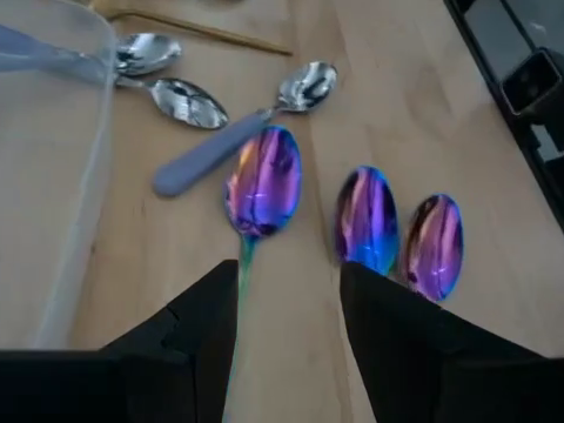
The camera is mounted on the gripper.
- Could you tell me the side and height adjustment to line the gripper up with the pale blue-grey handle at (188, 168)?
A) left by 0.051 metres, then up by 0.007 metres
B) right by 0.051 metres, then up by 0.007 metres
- A)
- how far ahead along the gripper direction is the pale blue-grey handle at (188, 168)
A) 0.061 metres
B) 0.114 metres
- B)
